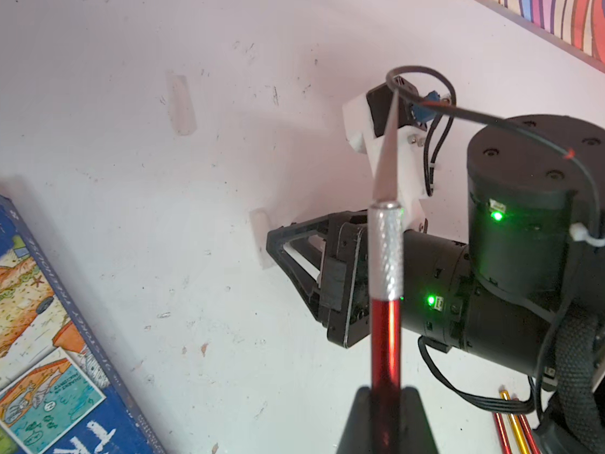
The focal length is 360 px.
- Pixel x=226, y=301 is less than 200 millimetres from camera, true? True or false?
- False.
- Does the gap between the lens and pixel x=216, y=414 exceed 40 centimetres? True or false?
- False.
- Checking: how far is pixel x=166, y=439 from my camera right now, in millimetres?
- 268 millimetres.
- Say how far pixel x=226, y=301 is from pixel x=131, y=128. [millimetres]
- 138 millimetres.
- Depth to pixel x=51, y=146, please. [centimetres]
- 28.6 centimetres.
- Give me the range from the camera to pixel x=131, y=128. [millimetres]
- 298 millimetres.
